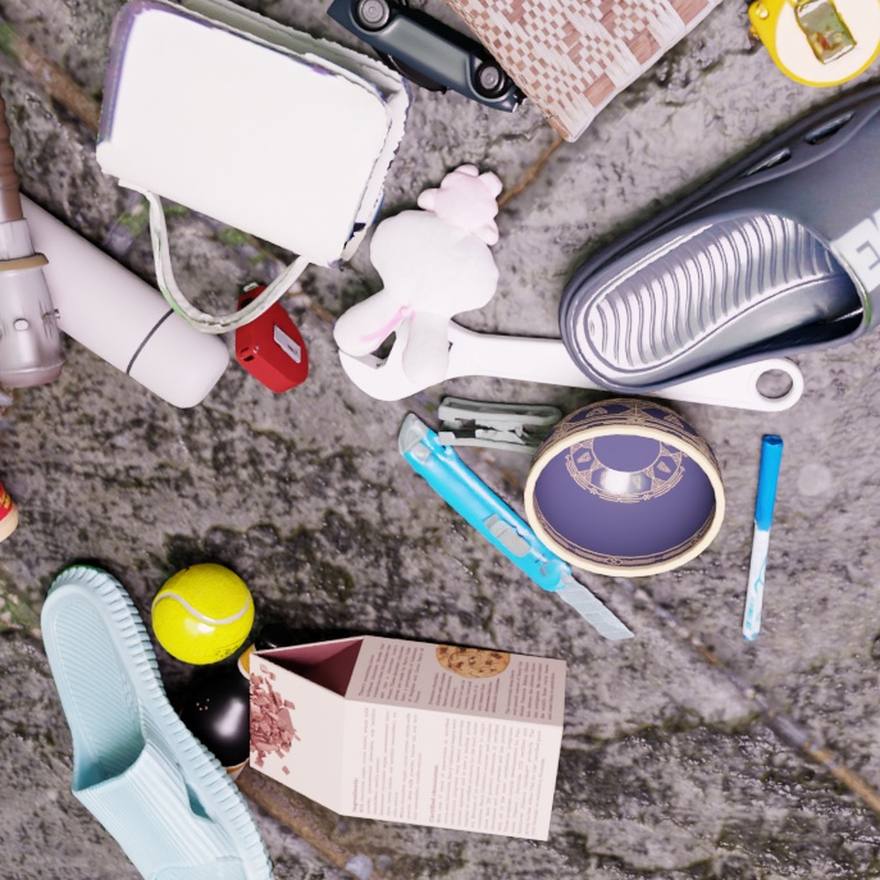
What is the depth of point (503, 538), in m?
0.74
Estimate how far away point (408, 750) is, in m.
0.75
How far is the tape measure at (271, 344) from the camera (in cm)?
70.2
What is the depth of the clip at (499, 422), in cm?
71.3
